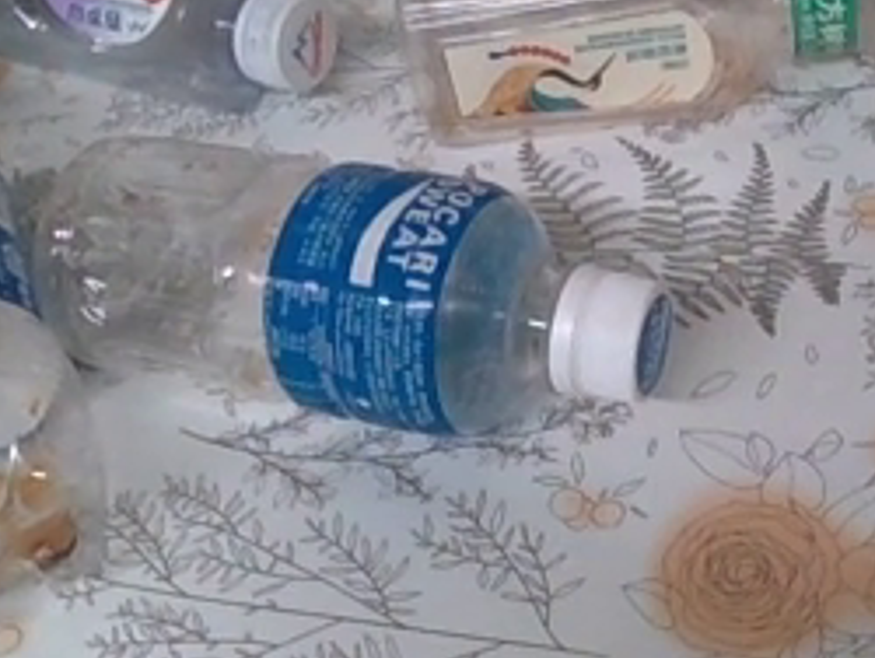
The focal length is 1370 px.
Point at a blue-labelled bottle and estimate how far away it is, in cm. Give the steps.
Location: (407, 299)
Opposite edges: (333, 411), (369, 165)
Apparent size = √((369 - 333)² + (411 - 165)²) = 249 px
Actual size ≈ 6.0 cm
Distance = focal length × actual size / apparent size = 1370 × 6.0 / 249 = 33.0 cm
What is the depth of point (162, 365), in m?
0.362
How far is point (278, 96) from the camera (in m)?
0.471
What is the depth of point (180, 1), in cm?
43.1
